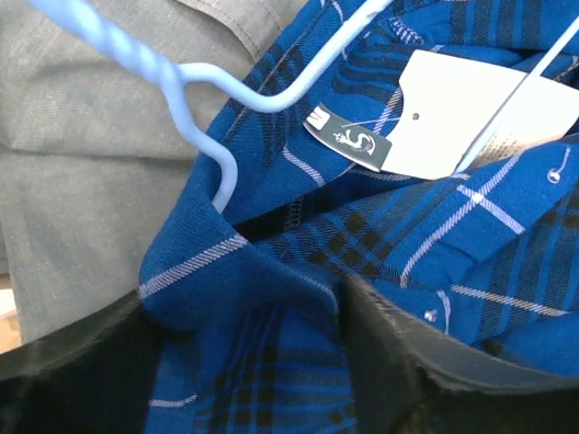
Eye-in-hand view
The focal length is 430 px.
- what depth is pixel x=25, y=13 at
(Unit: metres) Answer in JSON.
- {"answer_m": 0.186}
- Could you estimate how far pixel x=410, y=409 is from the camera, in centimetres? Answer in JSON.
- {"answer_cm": 8.7}
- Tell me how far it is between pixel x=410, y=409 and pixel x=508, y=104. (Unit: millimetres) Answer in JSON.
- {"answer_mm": 151}
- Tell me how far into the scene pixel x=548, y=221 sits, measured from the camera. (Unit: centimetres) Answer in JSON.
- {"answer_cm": 18.8}
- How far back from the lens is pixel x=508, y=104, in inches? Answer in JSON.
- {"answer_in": 7.4}
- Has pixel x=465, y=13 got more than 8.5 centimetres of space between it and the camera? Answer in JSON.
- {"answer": true}
